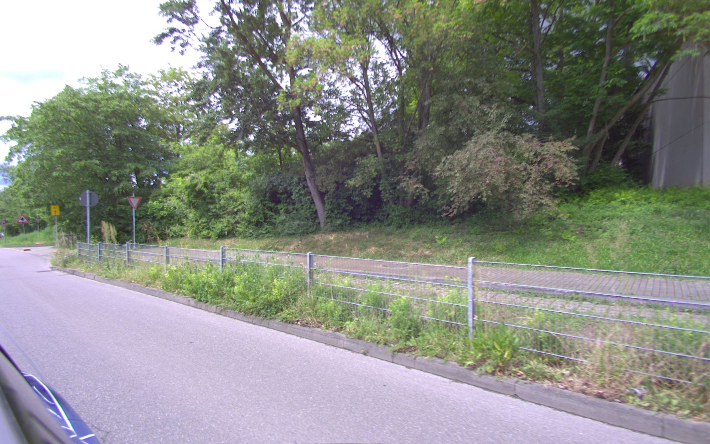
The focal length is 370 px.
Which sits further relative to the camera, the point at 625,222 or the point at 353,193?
the point at 353,193

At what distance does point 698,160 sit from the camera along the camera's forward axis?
15.6 m

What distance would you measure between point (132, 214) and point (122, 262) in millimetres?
16262

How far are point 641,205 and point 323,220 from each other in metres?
11.6

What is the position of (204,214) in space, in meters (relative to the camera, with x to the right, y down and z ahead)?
(-8.43, -0.35, 21.48)

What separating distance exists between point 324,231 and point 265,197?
4597mm

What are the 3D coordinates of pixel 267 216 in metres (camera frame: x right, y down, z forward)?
(-4.21, -0.23, 18.97)

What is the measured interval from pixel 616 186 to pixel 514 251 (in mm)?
7800

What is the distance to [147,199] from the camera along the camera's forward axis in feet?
85.3

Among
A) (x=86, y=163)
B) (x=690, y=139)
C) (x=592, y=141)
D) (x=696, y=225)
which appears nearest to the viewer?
(x=696, y=225)

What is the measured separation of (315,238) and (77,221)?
19492mm

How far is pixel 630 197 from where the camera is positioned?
484 inches

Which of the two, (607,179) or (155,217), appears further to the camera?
(155,217)

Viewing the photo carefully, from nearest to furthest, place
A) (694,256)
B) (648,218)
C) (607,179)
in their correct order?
1. (694,256)
2. (648,218)
3. (607,179)

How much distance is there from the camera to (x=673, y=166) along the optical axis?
18.6 meters

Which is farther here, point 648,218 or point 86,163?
point 86,163

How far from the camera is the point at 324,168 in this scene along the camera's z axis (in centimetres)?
1595

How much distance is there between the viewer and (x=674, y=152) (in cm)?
1853

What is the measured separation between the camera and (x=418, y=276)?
850 centimetres

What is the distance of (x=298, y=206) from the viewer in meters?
17.4

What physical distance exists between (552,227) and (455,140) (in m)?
4.03

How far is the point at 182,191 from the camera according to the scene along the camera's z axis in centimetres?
2225

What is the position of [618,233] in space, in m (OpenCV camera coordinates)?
(7.27, 0.33, 9.98)
